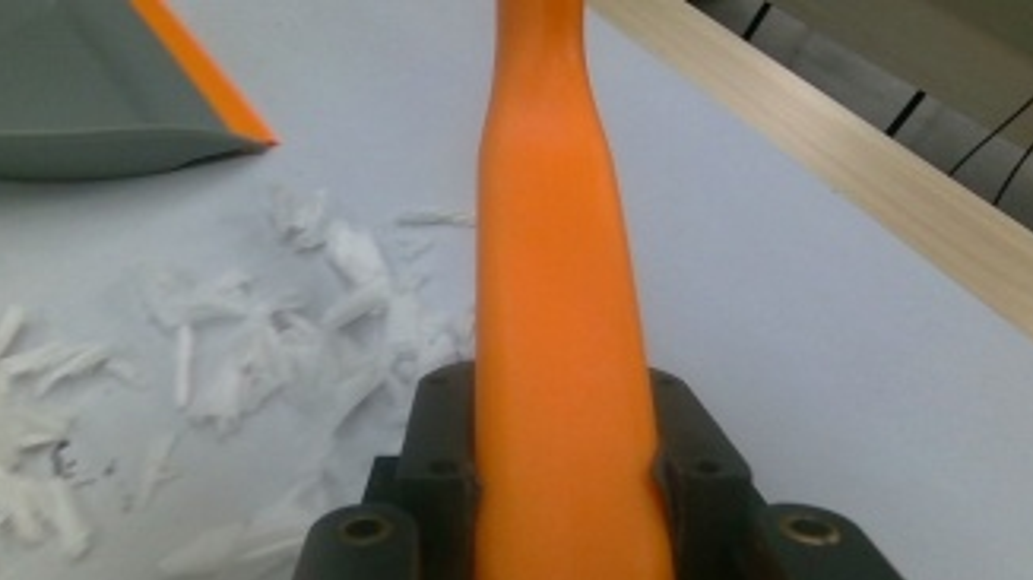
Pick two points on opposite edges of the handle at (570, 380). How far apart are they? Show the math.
Actual span: about 2.2 cm
Edge pixels: (475, 385), (649, 377)
Span in pixels = sqrt((649 - 475)^2 + (385 - 377)^2) = 174 px
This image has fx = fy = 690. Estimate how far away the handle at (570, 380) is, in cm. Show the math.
Depth = focal length * actual span / span in pixels = 690 * 2.2 / 174 = 8.7 cm
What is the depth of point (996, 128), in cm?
110.5
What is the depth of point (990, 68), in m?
1.09
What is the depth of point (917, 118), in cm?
153.1
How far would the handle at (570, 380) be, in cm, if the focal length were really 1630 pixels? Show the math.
Depth = focal length * actual span / span in pixels = 1630 * 2.2 / 174 = 20.6 cm
